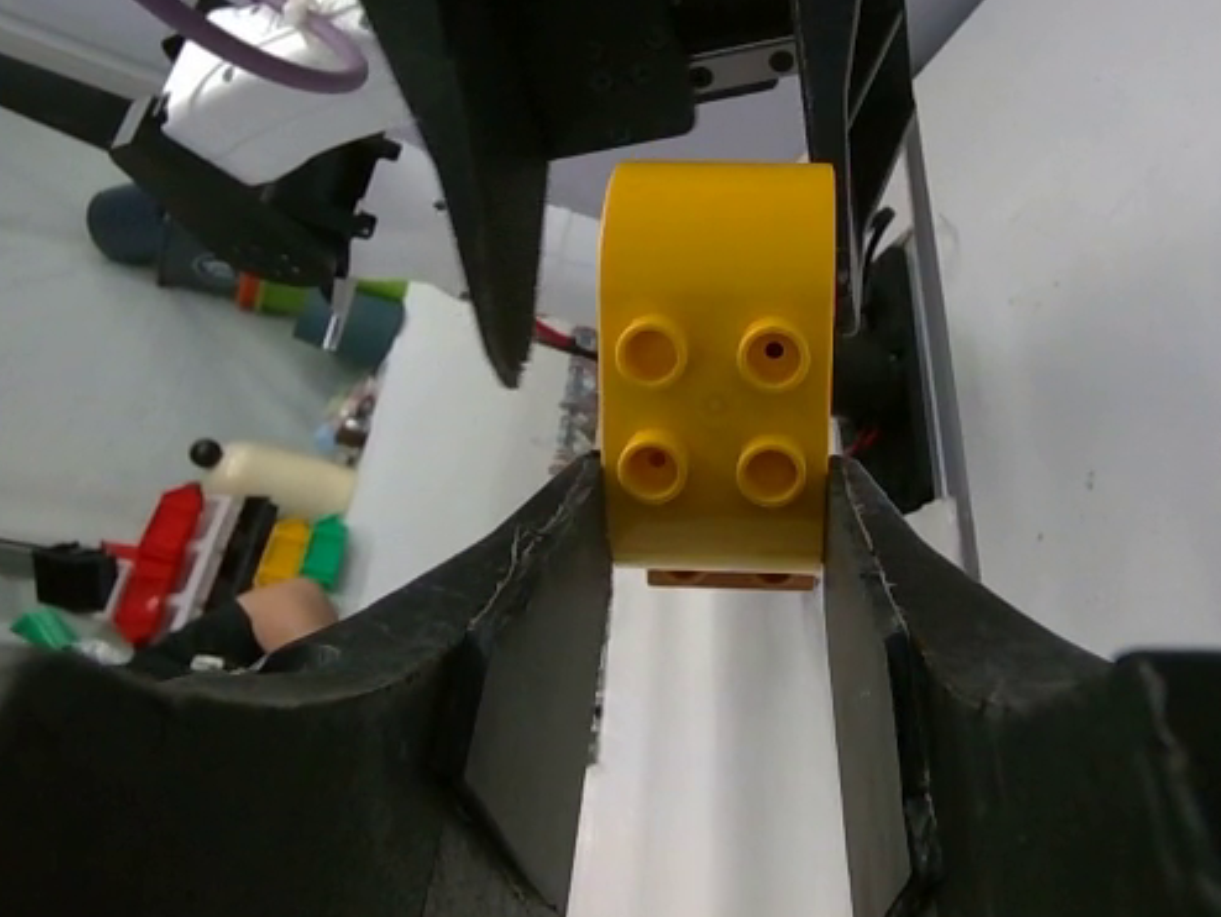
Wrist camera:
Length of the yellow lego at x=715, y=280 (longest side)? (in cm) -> Roughly 6.2 centimeters.
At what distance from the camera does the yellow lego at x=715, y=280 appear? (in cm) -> Roughly 13.0 centimeters from the viewpoint.
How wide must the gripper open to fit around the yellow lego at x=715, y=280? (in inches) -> It's about 1.2 inches across.
